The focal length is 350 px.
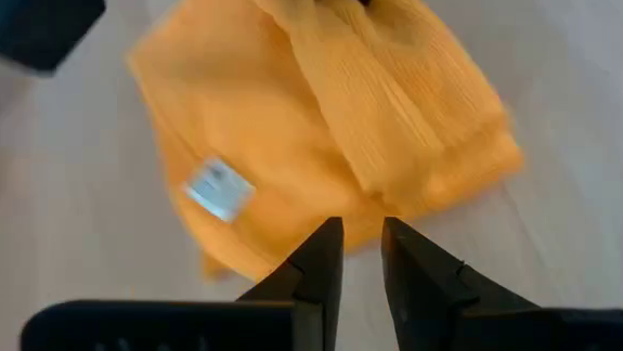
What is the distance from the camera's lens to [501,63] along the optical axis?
154 mm

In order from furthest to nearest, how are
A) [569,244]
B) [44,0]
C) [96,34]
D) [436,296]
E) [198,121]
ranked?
[96,34]
[198,121]
[569,244]
[44,0]
[436,296]

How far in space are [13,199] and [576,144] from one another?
296mm

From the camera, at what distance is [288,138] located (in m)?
0.156

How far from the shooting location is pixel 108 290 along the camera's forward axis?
0.591 feet

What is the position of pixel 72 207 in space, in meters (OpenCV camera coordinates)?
(-0.133, 0.018, 0.201)

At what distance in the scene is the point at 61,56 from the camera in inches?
3.76

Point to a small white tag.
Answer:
(219,187)

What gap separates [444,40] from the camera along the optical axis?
138 millimetres

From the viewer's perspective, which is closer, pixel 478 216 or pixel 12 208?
pixel 478 216

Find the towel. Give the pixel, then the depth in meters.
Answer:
(302, 125), 0.156 meters

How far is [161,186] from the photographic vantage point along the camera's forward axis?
0.614 ft

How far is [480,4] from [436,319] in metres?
0.161

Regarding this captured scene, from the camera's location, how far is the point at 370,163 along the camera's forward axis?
13.3 centimetres

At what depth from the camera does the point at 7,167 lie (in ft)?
0.730

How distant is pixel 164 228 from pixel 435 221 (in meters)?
0.131

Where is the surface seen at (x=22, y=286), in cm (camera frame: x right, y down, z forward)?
(-15.6, 6.0, 19.6)

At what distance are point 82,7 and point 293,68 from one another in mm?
85

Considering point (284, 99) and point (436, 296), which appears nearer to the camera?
point (436, 296)
